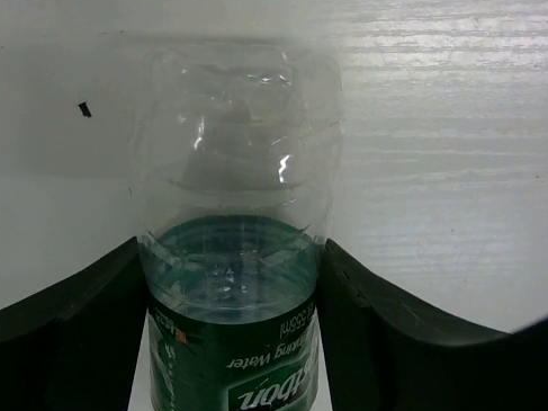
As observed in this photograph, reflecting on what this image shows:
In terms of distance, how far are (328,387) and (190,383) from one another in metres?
0.107

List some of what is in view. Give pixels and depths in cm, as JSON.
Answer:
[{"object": "dark green label", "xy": [231, 348], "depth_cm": 12.0}]

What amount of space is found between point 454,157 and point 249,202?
0.077 m

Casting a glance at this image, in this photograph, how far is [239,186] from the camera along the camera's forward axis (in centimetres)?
16.0

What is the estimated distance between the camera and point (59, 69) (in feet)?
0.497

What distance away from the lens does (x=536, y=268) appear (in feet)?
0.606

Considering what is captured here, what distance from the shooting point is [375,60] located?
0.496 ft

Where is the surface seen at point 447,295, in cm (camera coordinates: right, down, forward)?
(7.3, 3.8, 19.0)

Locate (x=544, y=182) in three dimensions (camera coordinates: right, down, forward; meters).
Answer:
(0.101, -0.009, 0.170)

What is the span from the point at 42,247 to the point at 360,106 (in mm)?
141

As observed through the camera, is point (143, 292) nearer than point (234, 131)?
Yes

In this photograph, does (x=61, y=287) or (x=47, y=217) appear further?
(x=47, y=217)

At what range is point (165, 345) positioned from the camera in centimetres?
12.6

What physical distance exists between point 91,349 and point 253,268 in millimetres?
46

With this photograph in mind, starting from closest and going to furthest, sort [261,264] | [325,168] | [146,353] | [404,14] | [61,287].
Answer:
[61,287] → [261,264] → [404,14] → [325,168] → [146,353]

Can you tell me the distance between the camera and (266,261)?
0.122 metres

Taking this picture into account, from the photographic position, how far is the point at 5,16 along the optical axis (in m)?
0.144

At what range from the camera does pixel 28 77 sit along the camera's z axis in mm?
152
